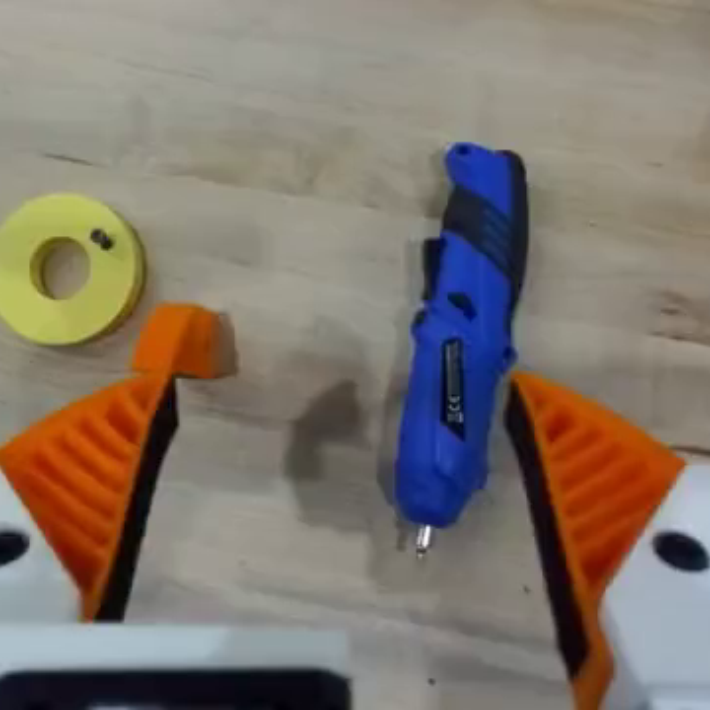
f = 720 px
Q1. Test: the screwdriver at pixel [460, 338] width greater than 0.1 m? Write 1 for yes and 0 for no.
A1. 0

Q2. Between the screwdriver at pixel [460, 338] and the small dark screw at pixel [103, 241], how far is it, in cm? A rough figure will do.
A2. 21 cm

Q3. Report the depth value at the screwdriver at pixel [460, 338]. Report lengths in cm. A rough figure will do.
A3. 37 cm

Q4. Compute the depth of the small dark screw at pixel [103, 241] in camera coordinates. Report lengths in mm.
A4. 409 mm

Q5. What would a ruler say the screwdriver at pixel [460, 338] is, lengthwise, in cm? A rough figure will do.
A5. 20 cm

